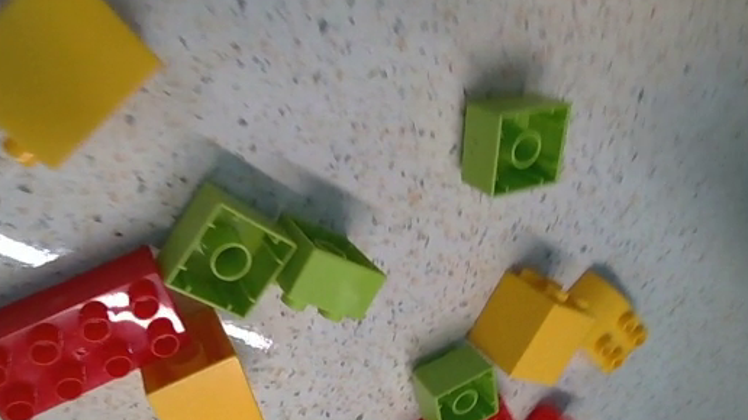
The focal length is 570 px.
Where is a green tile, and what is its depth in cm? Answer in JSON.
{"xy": [453, 383], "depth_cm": 24.8}
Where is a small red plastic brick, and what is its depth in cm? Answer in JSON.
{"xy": [79, 335], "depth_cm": 17.3}
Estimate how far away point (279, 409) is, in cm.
24.5
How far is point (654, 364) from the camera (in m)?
0.35
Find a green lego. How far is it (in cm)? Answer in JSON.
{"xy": [513, 133], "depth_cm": 20.2}
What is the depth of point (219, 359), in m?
0.18
